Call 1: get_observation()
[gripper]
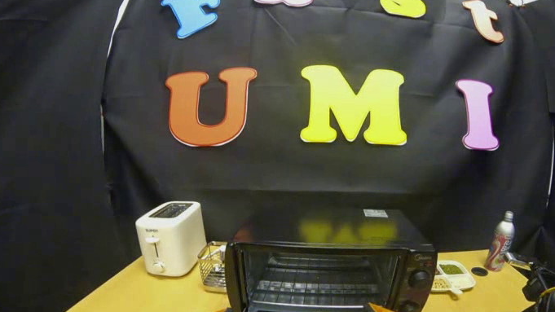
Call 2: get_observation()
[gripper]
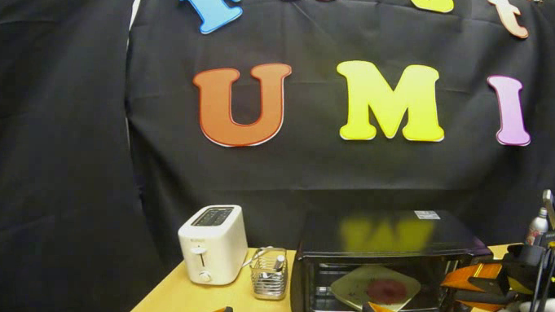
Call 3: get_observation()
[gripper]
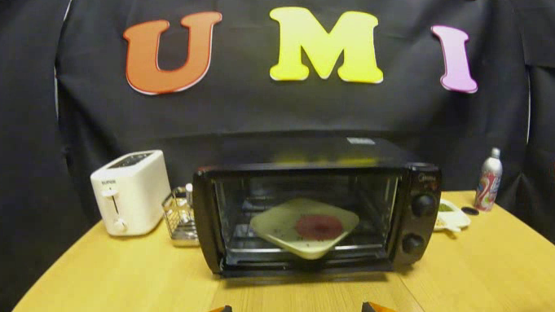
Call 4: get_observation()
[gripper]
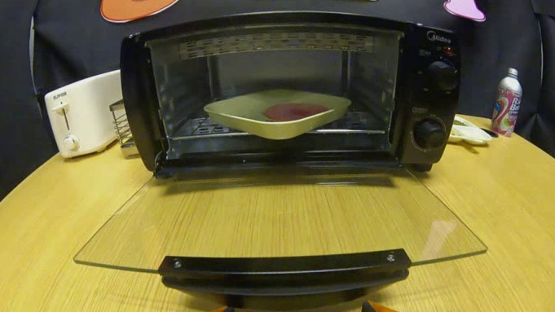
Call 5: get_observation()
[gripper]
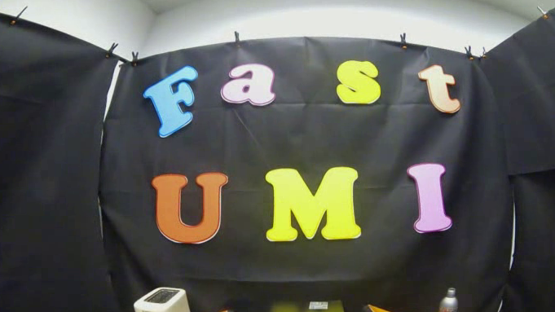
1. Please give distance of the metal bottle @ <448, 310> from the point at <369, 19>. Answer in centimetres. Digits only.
153.6
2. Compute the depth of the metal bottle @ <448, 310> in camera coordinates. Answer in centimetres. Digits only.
47.8
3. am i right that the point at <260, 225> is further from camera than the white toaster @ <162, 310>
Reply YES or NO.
YES
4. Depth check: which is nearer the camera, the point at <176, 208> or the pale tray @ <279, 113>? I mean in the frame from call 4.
point at <176, 208>
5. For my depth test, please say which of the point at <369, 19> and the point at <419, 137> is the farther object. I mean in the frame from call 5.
point at <369, 19>
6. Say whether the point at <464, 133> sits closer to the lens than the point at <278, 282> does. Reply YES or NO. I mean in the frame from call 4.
NO
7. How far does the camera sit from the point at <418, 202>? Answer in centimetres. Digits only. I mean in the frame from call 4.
21.9
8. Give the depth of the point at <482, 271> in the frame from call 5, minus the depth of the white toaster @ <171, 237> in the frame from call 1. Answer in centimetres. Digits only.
17.1
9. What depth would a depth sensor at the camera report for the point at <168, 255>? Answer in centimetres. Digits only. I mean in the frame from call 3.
40.1
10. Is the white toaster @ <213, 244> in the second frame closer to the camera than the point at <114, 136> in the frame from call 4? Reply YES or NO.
NO
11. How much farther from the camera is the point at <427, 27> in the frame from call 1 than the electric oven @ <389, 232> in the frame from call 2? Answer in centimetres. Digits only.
37.1
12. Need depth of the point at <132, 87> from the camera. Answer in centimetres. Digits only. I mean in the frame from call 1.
81.1
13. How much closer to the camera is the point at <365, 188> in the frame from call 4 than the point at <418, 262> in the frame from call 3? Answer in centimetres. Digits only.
9.6
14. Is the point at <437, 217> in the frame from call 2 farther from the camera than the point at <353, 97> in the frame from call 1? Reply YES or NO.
NO
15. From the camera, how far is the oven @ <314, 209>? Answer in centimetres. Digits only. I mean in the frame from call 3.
43.0
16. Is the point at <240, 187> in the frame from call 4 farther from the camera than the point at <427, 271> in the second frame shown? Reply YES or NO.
NO
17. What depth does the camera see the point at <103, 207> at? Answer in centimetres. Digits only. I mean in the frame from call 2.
66.5
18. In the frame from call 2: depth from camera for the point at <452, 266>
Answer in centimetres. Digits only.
31.1
